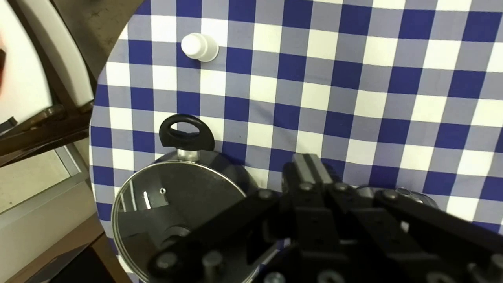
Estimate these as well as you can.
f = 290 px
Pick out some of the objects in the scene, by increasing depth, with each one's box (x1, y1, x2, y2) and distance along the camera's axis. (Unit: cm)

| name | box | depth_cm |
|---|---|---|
| shiny metal object | [177, 149, 200, 162] | 44.6 |
| black pot with glass lid | [112, 114, 257, 282] | 45.1 |

